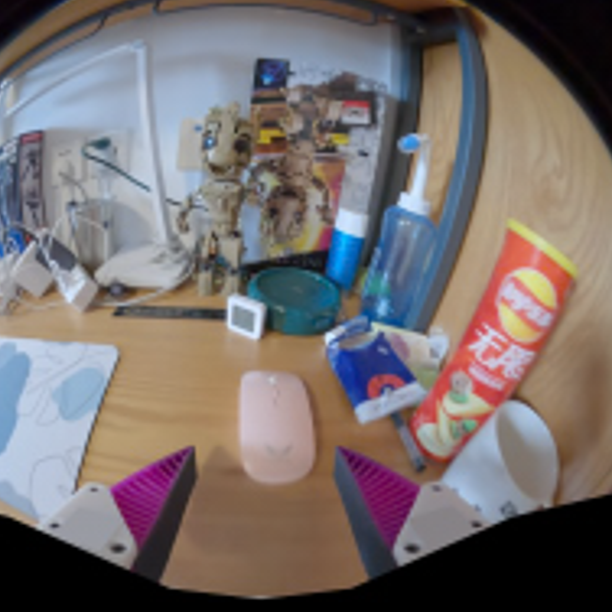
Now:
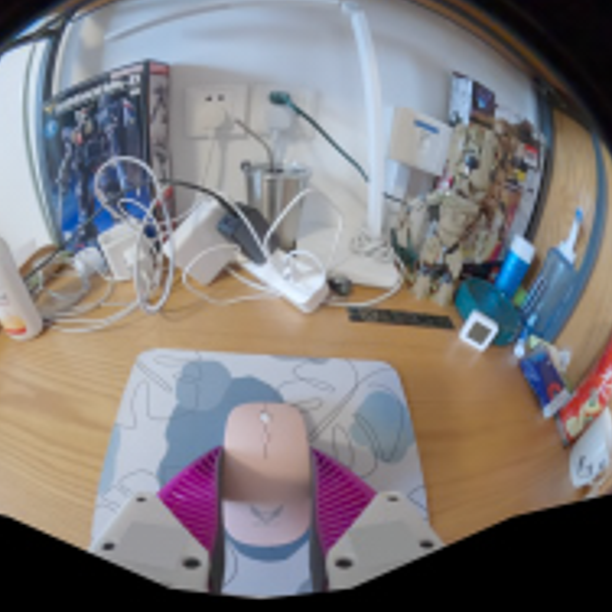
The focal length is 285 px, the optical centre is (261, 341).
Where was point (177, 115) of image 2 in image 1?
[45, 170]
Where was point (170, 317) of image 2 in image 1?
[11, 318]
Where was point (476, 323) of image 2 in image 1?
[236, 307]
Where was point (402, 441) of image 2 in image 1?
[86, 406]
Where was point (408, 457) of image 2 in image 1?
[83, 420]
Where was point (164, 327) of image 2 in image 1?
[4, 324]
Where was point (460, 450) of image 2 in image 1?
[146, 431]
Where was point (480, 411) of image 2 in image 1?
[204, 399]
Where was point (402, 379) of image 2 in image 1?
[118, 359]
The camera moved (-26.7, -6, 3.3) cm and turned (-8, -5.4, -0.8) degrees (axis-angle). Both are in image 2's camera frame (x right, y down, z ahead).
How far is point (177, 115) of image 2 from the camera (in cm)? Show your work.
Same point in image 1: (45, 170)
Lens distortion: too large to triangulate
Estimated depth ≈ 30.5 cm
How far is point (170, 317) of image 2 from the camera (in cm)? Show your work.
Same point in image 1: (11, 318)
Lens distortion: too large to triangulate
Estimated depth ≈ 31.1 cm
